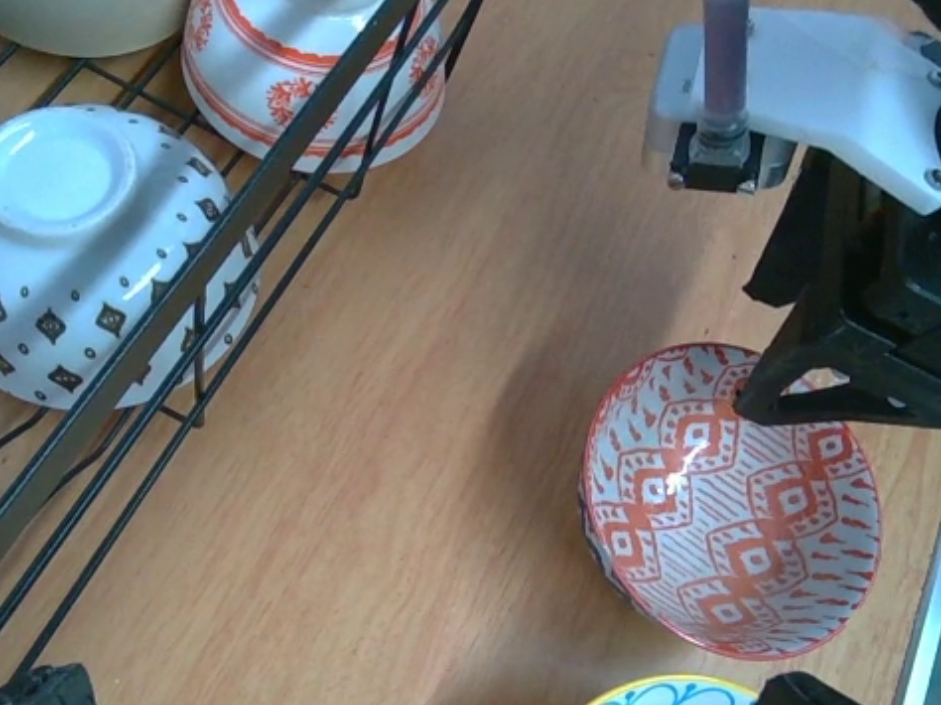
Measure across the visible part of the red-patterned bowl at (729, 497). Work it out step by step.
Physical size ≈ 11.4 cm
Opposite edges: (600, 403), (854, 609)
Size in the image = √((854 − 600)² + (609 − 403)²) = 327 px
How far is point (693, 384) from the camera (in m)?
0.31
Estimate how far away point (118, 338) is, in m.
0.25
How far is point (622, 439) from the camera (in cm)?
31.1
